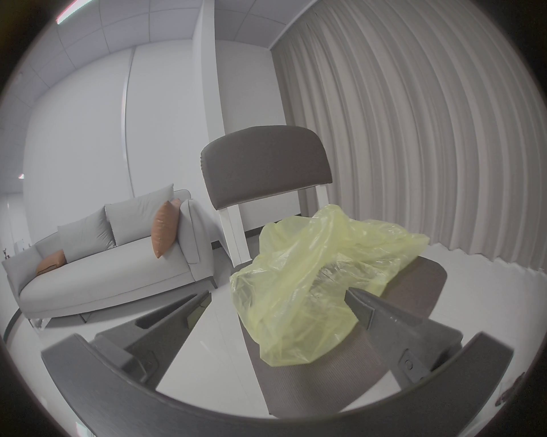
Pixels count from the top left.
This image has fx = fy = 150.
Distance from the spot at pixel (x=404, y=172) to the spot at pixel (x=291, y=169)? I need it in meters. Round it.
~1.1 m

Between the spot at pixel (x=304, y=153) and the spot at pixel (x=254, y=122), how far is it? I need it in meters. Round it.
~1.7 m

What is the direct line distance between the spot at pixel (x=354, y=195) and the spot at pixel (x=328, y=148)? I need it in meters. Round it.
~0.6 m

